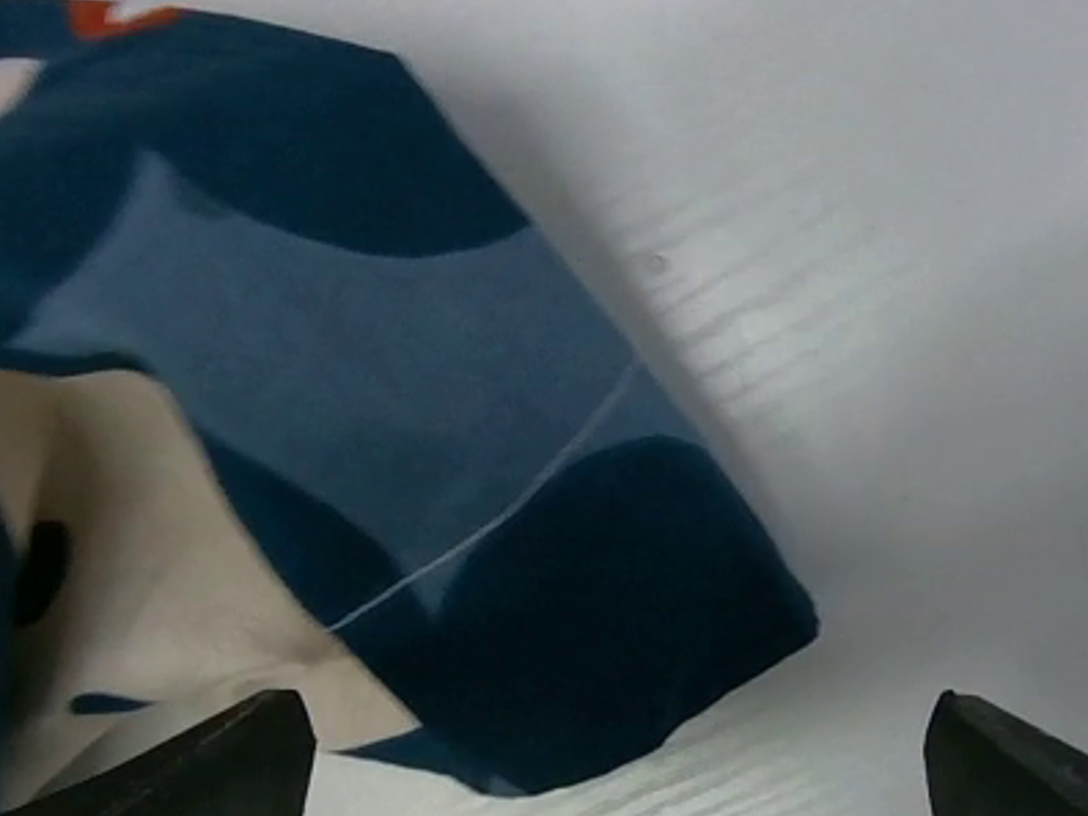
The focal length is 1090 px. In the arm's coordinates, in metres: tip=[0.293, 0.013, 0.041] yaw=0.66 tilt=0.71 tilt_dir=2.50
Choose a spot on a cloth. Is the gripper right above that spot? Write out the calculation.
Cloth: pixel (171, 391)
Spot straight below the gripper: (647, 669)
Error right in the picture ≈ -0.055 m
Error up in the picture ≈ 0.045 m
Picture right, in the arm's axes = (cos(yaw), sin(yaw)) = (cos(0.66), sin(0.66)) = (0.790, 0.613)
Picture up, in the arm's axes = (-sin(yaw), cos(yaw)) = (-0.613, 0.790)
Move = error right × picture right + error up × picture up = -0.055 × (0.790, 0.613) + 0.045 × (-0.613, 0.790) = (-0.071, 0.002) m
Target = tip + move = (0.293, 0.013) + (-0.071, 0.002) = (0.222, 0.015) m
Distance to move = √((-0.071)² + 0.002²) = 0.071 m
Lined up (within 0.02 m)? 0.071 ≥ 0.02, so no
